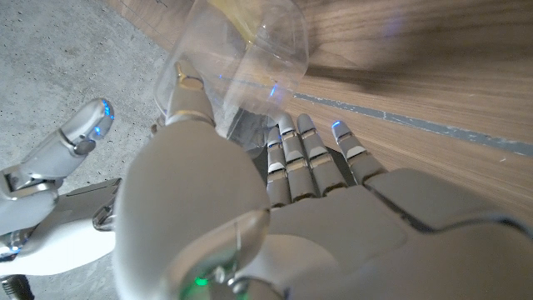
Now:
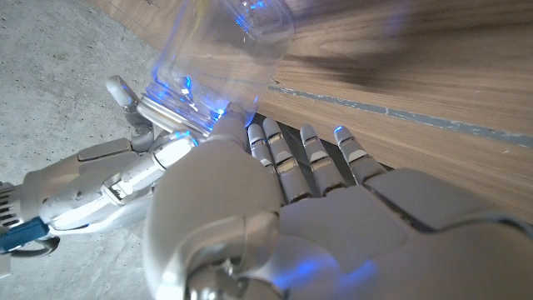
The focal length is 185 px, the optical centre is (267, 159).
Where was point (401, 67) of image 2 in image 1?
[397, 69]
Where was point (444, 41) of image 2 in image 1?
[437, 41]
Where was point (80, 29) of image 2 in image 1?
[92, 26]
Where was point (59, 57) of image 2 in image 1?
[70, 52]
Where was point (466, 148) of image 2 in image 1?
[464, 156]
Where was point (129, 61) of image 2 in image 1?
[137, 59]
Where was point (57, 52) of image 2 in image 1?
[69, 47]
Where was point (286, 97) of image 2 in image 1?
[288, 100]
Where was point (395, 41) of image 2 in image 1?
[390, 41]
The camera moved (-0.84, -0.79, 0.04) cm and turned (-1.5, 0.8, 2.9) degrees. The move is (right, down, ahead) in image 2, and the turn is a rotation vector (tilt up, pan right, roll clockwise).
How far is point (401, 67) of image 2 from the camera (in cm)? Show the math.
In image 1: (397, 69)
Lens distortion: small, but non-square pixels can throw off triangulation
Depth by eye ≈ 14.5 cm
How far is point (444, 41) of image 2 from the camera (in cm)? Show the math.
In image 1: (437, 41)
Lens distortion: small, but non-square pixels can throw off triangulation
Depth by eye ≈ 10.9 cm
